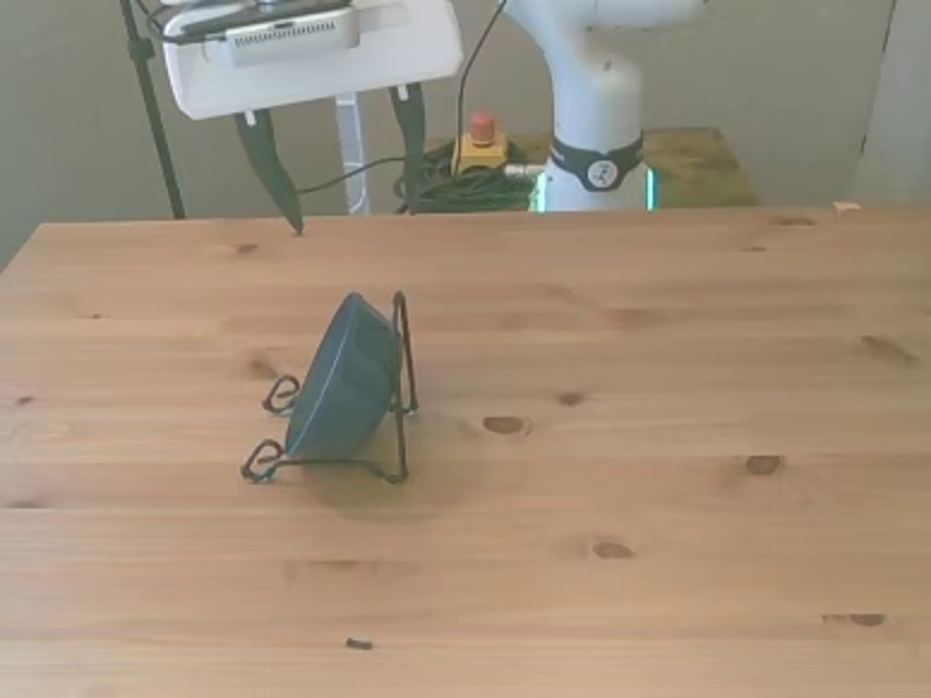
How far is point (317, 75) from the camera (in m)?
0.638
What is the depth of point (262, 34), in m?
0.630
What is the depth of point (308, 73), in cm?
63.8
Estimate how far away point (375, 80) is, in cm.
63.9
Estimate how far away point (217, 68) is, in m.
0.639
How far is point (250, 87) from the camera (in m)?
0.644
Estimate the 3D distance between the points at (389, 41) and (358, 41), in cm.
2.1
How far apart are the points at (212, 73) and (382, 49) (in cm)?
11.8
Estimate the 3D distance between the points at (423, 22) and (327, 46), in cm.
6.7
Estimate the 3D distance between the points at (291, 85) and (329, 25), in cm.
4.9
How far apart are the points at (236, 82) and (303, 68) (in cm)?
4.8
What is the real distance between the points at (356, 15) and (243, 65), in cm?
8.5
